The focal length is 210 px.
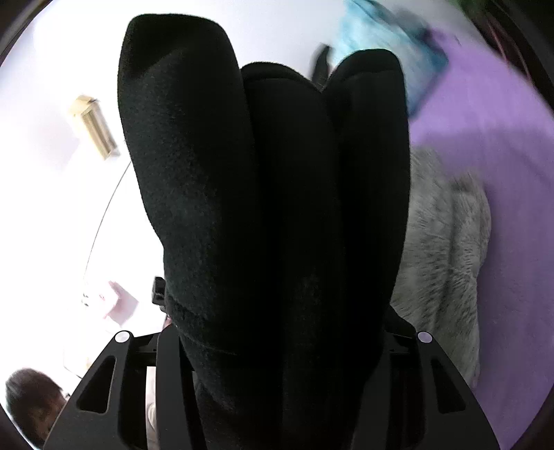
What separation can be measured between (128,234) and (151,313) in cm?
78.7

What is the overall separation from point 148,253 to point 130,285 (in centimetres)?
36.6

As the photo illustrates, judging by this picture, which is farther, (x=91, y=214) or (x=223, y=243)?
(x=91, y=214)

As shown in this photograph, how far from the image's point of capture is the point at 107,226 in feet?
5.462

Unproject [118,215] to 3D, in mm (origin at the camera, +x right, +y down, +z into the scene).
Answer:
(-1548, -175, 1733)

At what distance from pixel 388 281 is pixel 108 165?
2566 mm

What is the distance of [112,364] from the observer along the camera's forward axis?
6.4 cm

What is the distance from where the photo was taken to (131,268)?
170.1 centimetres

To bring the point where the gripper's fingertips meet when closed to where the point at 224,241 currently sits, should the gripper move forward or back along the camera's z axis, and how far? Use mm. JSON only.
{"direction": "back", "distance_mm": 78}

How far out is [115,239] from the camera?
1681mm

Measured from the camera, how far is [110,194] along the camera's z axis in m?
1.702

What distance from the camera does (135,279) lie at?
5.571 feet

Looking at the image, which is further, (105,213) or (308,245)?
(105,213)

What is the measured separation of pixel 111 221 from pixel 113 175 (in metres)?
0.500

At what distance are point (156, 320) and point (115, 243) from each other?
0.849 meters

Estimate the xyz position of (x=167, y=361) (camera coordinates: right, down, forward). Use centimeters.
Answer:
(-4.2, 5.2, 6.7)

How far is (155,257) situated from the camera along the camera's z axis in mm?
1815

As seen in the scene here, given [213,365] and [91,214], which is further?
[91,214]

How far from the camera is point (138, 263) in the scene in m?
1.739

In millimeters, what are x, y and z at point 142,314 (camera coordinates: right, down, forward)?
(-1237, 783, 1650)

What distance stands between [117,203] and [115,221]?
7.27 inches

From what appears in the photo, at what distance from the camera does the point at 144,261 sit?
176.4cm

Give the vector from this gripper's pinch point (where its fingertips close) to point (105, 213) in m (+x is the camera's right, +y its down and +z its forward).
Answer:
(-1.701, -0.231, 1.543)

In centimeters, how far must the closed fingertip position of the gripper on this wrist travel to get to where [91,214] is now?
237.4
